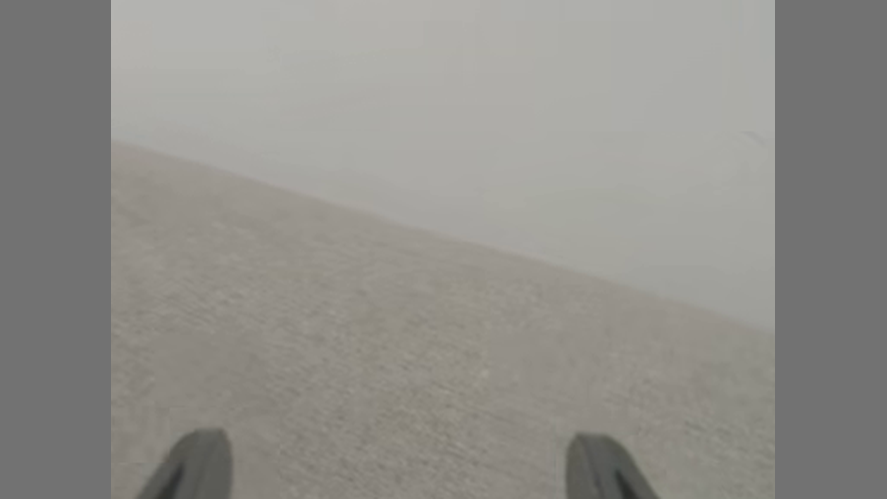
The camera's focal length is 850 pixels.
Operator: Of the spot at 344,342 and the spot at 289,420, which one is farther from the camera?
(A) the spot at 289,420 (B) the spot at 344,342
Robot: B
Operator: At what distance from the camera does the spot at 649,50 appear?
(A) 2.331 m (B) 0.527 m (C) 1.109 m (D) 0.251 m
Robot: B
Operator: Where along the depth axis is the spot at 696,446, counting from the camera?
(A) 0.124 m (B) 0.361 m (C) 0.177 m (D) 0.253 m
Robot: D
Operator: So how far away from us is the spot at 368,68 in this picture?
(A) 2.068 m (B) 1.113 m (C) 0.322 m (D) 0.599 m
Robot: D
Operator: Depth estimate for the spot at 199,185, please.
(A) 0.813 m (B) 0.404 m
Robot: B
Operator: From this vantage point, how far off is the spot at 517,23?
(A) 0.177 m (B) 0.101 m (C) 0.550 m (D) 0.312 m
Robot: C
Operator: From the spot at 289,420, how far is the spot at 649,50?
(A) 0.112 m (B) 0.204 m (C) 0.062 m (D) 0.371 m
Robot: D
